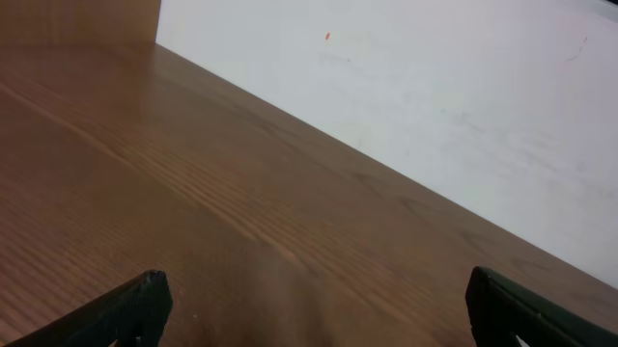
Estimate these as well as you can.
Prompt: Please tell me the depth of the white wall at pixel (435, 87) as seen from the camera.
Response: 0.524 metres.

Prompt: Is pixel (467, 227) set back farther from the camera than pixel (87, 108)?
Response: Yes.

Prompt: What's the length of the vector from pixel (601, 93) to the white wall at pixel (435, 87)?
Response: 0.232 metres.

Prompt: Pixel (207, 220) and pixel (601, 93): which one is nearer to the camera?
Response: Pixel (207, 220).

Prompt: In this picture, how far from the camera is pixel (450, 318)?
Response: 0.336 metres.

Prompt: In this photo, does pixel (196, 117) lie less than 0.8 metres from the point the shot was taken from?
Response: Yes.

